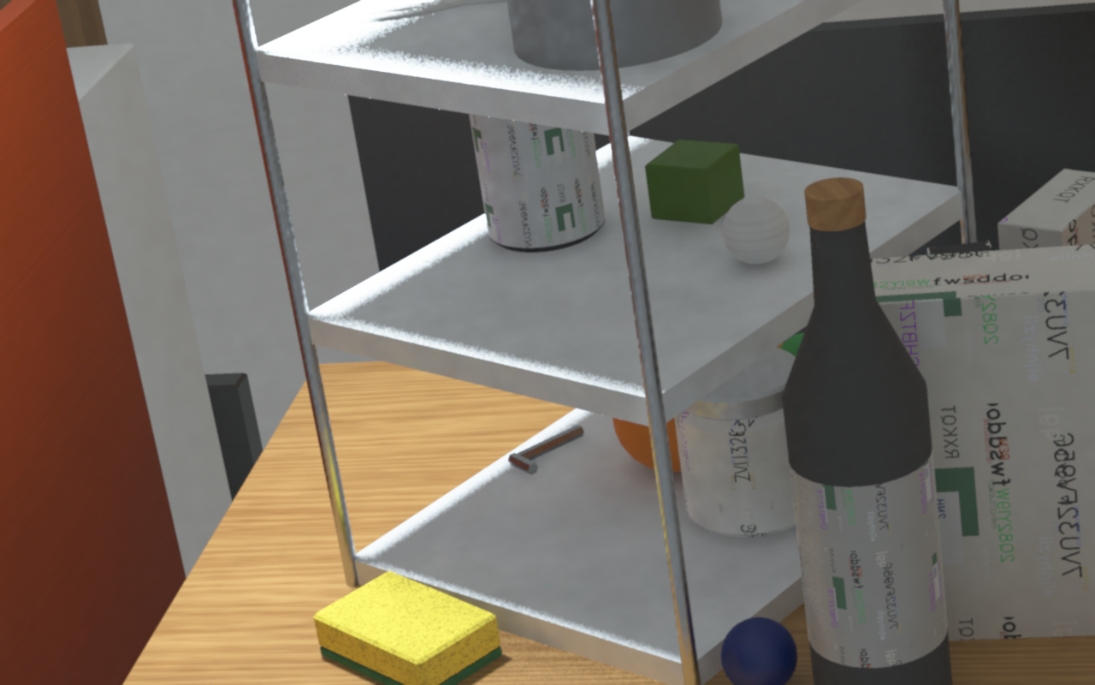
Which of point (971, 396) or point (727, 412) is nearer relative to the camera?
point (971, 396)

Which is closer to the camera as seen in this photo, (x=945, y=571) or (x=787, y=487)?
(x=945, y=571)

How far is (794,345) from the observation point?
5.775 ft

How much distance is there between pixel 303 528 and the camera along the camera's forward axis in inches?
66.79

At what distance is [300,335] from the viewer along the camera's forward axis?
5.069 feet

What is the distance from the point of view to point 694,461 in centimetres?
155.6

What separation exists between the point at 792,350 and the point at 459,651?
0.388 metres

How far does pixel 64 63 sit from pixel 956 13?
683 millimetres

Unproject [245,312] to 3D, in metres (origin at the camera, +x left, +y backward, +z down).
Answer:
(0.477, -4.061, -0.048)

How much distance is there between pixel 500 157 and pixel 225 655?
34.5 centimetres

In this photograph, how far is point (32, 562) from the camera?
1774 mm

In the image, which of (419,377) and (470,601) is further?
(419,377)

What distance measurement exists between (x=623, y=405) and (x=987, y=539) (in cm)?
22.1

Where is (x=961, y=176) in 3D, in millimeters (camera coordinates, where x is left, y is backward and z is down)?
(-253, -1576, -101)

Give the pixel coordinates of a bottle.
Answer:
(862, 470)

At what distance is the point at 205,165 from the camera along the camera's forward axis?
15.470 ft

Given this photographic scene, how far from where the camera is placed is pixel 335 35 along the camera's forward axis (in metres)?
1.481

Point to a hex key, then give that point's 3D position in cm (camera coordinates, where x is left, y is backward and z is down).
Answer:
(542, 449), at (0.3, -170.3, 7.1)

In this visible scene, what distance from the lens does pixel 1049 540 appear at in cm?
142.5
